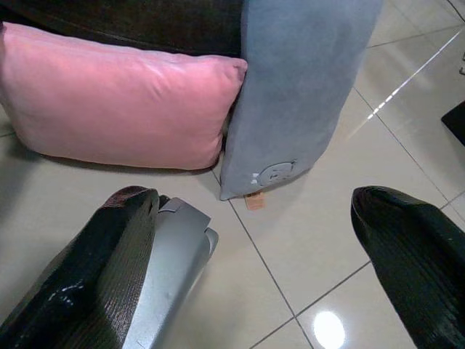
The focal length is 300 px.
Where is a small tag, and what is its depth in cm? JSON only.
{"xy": [254, 200], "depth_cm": 64.1}
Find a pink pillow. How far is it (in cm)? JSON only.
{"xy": [81, 99], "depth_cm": 43.6}
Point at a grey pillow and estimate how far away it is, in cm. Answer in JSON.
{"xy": [304, 46], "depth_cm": 40.2}
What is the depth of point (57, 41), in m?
0.40
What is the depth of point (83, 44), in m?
0.41
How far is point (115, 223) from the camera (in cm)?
7.0
